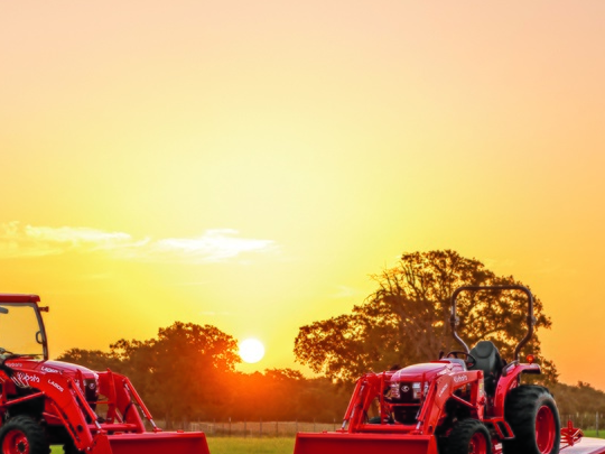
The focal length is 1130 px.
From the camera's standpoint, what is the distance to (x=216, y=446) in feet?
81.7

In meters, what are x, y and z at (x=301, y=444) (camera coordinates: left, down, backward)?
(0.01, 3.14, -16.37)

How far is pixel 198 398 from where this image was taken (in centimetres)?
7897

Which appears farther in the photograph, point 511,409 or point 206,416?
point 206,416

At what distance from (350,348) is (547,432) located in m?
36.7

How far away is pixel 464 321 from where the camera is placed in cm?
5065

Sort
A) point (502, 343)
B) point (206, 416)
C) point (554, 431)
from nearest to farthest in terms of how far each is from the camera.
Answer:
1. point (554, 431)
2. point (502, 343)
3. point (206, 416)

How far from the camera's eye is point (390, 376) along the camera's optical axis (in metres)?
17.2

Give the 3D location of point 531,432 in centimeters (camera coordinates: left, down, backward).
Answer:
(-345, 312, -1765)

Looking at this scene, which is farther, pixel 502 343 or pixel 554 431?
pixel 502 343

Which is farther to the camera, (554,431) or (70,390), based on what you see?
(554,431)

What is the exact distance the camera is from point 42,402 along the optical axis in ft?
53.6

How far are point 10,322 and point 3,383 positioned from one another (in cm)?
121

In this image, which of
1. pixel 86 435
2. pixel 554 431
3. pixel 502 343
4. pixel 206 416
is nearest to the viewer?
pixel 86 435

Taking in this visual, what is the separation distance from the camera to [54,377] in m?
16.0

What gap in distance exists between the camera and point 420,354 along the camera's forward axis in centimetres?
5204

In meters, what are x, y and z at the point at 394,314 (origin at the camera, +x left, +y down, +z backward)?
(-4.30, 4.14, -54.11)

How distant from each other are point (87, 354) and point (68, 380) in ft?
201

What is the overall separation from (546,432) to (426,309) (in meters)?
34.3

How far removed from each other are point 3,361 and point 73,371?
4.25ft

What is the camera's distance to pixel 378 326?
2145 inches

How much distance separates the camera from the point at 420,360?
52641mm

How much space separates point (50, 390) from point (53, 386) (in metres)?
0.08
